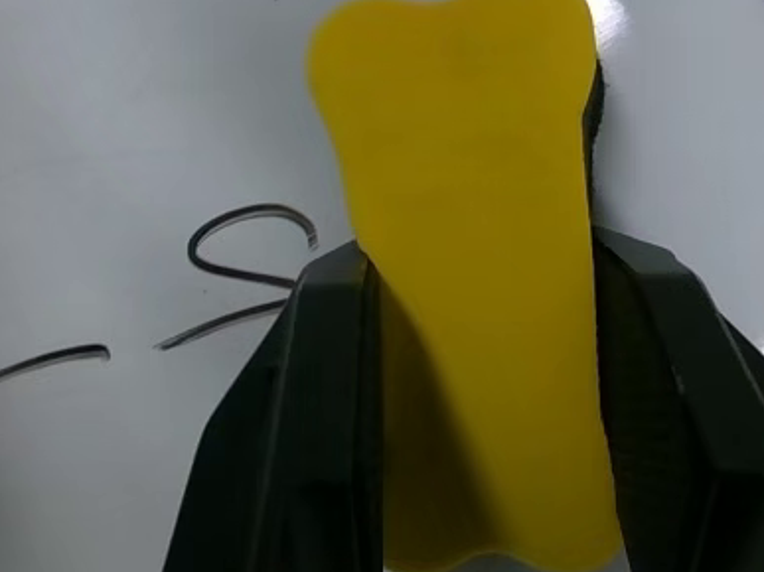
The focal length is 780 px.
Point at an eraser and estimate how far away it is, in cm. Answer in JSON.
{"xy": [464, 314], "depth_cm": 8.7}
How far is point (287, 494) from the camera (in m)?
0.061
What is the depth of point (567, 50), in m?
0.090
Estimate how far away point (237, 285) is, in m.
0.120
